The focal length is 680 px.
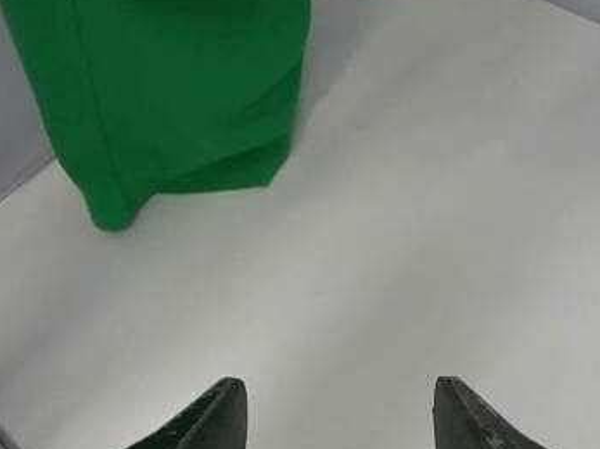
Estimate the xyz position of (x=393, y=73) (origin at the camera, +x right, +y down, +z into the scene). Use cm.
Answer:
(10.2, -16.2, 74.6)

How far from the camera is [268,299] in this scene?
0.62m

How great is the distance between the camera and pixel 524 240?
599 millimetres

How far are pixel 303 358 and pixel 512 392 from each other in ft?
0.59

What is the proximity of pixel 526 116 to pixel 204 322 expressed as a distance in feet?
1.23

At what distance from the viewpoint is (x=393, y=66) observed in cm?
75.1

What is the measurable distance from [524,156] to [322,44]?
276 mm

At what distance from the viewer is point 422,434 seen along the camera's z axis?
0.52 m

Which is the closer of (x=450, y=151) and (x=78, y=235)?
(x=450, y=151)

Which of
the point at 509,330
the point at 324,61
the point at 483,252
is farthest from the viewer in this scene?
the point at 324,61

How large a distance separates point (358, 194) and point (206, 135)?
0.16 meters

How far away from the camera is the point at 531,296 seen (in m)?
0.57

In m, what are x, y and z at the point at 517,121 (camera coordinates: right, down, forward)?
(0.218, -0.102, 0.674)

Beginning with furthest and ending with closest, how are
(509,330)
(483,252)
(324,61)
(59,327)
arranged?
1. (324,61)
2. (59,327)
3. (483,252)
4. (509,330)

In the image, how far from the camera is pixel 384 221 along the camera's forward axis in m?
0.64

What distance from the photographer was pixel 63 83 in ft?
1.94

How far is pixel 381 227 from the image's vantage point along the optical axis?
0.64m

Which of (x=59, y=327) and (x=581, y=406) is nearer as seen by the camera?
(x=581, y=406)

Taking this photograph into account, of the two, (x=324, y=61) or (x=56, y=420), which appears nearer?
(x=56, y=420)

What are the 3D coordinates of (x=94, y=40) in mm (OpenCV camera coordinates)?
(-164, -147, 578)

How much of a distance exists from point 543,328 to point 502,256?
7.8 cm

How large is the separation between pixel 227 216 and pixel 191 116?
0.10m

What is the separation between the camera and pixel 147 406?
590mm
